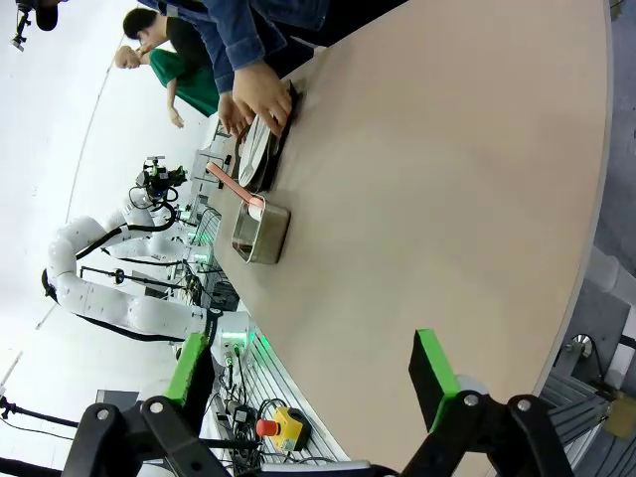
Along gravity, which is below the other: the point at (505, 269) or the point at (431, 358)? point at (505, 269)
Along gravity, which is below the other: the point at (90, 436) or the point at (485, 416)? point at (485, 416)
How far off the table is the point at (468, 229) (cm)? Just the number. 0.0
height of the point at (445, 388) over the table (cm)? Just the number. 15.1
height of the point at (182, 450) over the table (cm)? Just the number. 22.3
